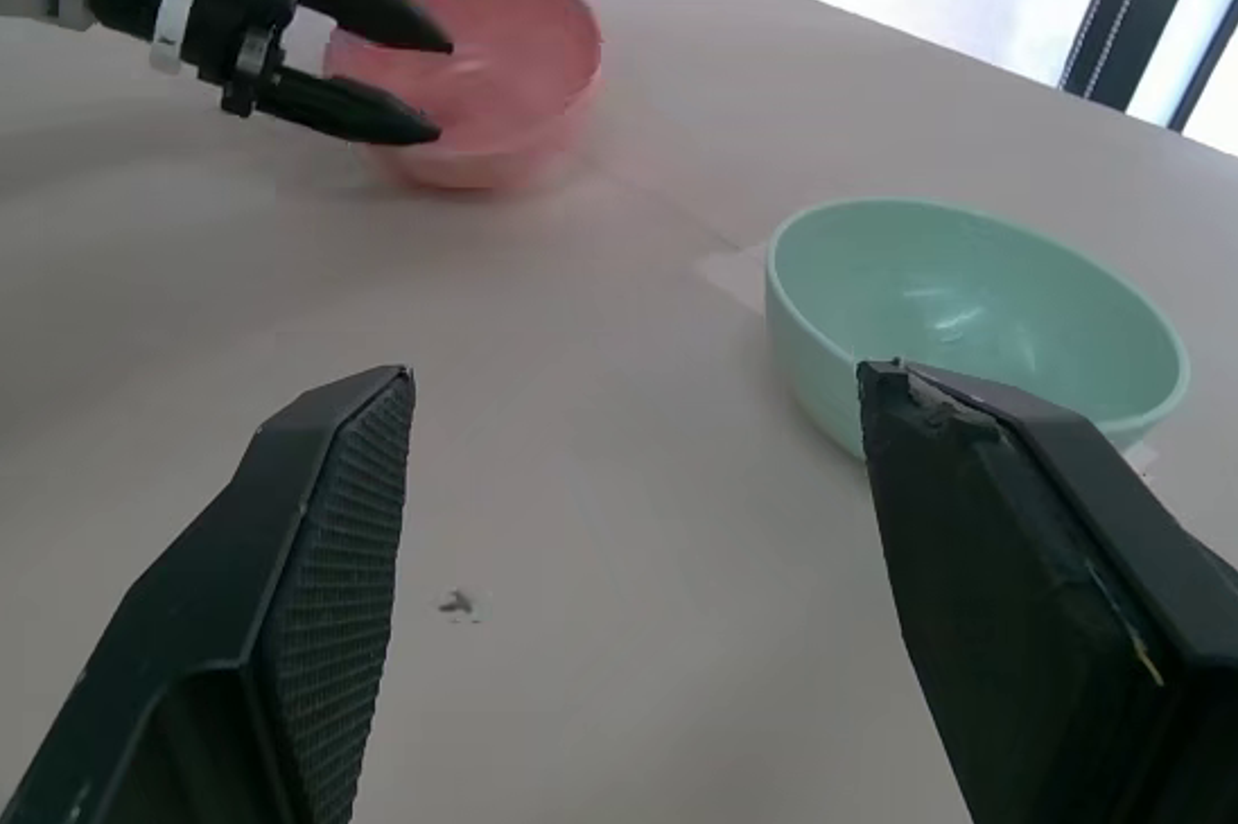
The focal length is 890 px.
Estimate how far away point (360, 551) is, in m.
0.078
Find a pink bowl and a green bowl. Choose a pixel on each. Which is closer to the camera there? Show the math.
Pink bowl: pixel (502, 98), depth ≈ 46.4 cm
Green bowl: pixel (873, 278), depth ≈ 34.2 cm
Compare the depths: 34.2 < 46.4
Answer: green bowl
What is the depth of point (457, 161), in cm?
39.9
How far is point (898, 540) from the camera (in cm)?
8.9
